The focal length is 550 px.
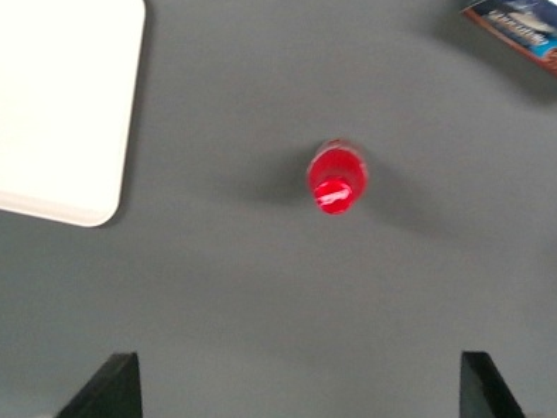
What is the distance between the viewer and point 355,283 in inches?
24.04

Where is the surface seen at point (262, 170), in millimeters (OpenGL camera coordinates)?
(-17, 43, -592)

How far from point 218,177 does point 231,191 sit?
0.067ft

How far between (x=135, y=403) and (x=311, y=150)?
45.6 cm

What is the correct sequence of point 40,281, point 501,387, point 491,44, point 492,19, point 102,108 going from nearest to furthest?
1. point 501,387
2. point 492,19
3. point 491,44
4. point 102,108
5. point 40,281

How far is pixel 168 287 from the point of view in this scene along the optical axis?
63.6 cm

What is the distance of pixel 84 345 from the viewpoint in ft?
2.183

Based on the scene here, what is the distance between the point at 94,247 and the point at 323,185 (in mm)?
339

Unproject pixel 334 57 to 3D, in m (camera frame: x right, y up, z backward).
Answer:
(0.058, 0.158, -0.555)

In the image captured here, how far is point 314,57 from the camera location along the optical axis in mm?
558

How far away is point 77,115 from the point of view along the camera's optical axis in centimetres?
59.8

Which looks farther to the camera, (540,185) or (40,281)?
(40,281)

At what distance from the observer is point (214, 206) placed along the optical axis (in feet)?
1.994

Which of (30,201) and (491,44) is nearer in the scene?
(491,44)

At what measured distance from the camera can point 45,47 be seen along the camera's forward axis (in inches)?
23.03

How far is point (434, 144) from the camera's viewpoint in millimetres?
565

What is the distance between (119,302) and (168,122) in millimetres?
217

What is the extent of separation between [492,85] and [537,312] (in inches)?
10.27

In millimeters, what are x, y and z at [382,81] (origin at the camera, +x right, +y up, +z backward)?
(108, 134, -555)

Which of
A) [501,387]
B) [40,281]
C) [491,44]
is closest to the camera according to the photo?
[501,387]

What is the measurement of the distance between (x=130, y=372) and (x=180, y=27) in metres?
0.484

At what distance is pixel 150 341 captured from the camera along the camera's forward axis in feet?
2.148
